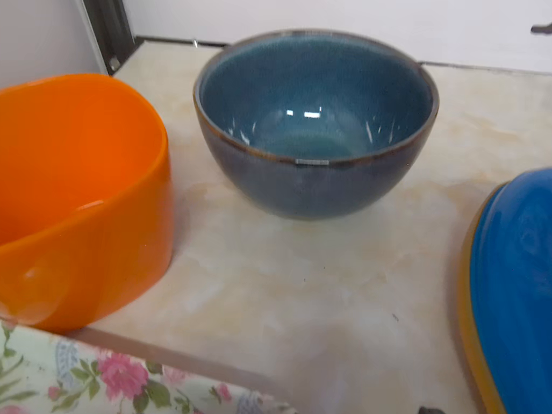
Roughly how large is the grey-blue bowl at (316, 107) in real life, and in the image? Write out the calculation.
Physical size ≈ 13.0 cm
Opposite edges: (207, 142), (438, 100)
Size in pixels = sqrt((438 - 207)^2 + (142 - 100)^2) = 235 px
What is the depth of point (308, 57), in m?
0.260
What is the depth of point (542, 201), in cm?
18.4
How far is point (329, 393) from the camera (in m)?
0.168
